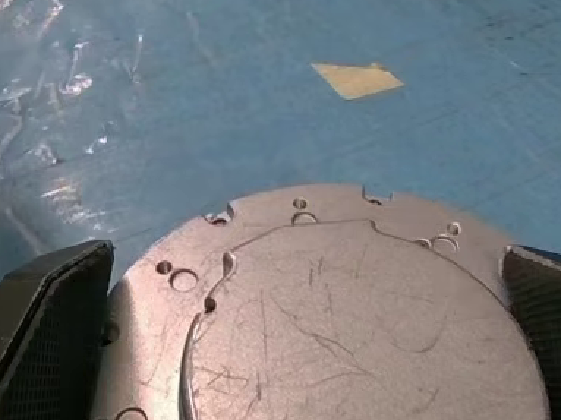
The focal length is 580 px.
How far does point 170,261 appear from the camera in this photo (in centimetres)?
9.8

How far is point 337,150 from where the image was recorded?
0.648ft

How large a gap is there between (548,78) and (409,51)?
0.174 feet

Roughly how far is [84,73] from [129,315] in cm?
17.0

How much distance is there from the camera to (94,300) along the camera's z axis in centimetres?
8.6

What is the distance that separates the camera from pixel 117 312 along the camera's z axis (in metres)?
0.091

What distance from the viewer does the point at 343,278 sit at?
3.53 inches

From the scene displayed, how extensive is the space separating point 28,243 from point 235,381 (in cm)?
11.8

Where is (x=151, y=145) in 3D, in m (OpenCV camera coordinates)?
(-0.046, -0.023, 0.201)

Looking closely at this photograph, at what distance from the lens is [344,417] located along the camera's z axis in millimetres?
75

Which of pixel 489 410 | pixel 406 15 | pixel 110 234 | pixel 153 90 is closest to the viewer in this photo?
pixel 489 410

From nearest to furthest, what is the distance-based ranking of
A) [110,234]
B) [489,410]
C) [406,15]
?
1. [489,410]
2. [110,234]
3. [406,15]

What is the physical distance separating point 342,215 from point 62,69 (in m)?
0.177

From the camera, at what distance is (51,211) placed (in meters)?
0.180

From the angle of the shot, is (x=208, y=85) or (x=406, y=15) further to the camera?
(x=406, y=15)

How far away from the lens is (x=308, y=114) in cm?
21.1

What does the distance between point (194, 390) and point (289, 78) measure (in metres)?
0.170

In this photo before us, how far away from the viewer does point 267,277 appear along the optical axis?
0.294 ft

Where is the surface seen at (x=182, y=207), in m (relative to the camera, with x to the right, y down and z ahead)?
(-0.031, -0.001, 0.181)

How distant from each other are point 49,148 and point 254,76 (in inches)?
3.29

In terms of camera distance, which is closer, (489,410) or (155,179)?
(489,410)

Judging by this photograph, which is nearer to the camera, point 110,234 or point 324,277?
point 324,277

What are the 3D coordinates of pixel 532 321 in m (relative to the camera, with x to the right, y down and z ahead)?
(0.038, 0.017, 0.089)
